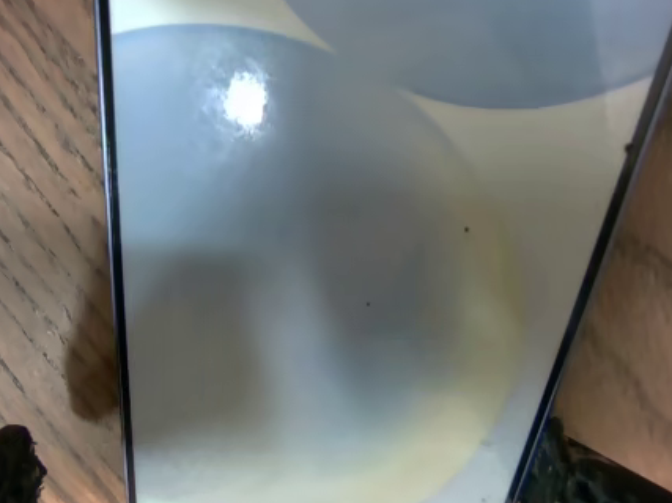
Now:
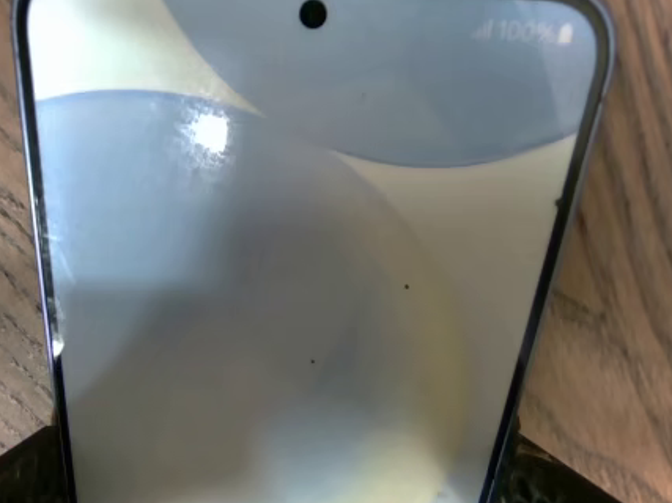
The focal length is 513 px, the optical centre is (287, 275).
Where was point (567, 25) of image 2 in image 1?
out of view
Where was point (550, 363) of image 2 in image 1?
[645, 330]
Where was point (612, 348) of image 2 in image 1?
out of view
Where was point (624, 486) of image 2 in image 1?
out of view
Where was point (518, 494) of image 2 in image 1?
on the gripper
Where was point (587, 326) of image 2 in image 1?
out of view
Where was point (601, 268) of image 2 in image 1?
out of view
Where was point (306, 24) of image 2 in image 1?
out of view
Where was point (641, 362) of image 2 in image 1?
out of view
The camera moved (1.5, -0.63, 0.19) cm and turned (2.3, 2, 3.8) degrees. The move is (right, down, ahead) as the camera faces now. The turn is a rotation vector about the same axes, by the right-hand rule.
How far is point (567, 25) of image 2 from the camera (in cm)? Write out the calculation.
In image 1: out of view, so can't triangulate
Depth by eye ≈ 6.1 cm
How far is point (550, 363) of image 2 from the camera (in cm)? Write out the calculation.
In image 1: (645, 330)
Lens distortion: small
With the camera's turn undone = (645, 330) rotated by (-2.3, -2, -3.8) degrees = (624, 327)
Shift in x = 624 - 550 = 74 px
Pixels from centre = 624 - 287 = 337 px
Depth = (focal length * move right - pixels from centre * move ahead) / shift = (513 * 1.5 - 337 * 0.19) / 74 = (769.5 - 64.03) / 74 = 705.47 / 74 = 9.5 cm
